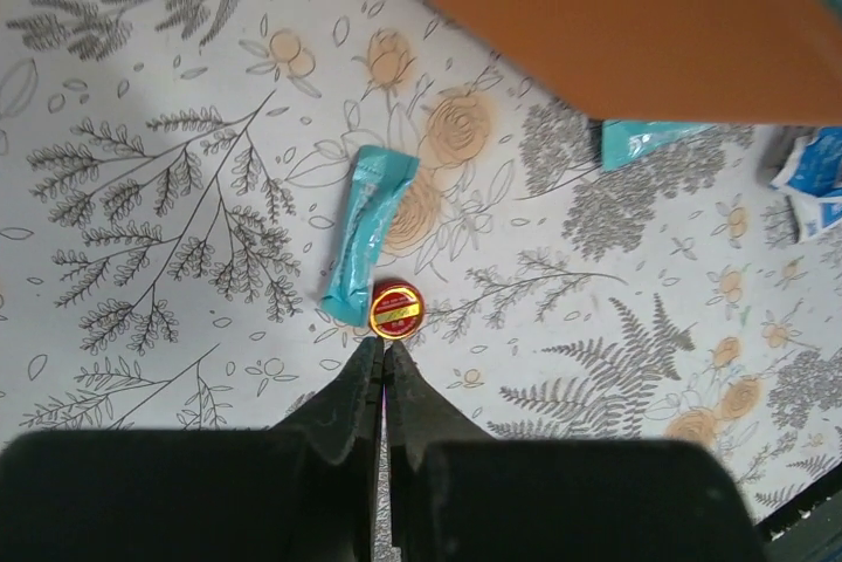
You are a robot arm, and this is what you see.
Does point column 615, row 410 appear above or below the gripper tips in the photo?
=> Below.
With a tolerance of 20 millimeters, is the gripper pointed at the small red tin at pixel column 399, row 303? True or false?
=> False.
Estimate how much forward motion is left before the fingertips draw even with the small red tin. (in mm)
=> 52 millimeters.
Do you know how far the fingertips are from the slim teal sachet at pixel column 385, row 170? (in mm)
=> 80 millimeters.
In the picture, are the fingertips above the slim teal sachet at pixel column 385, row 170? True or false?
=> False.
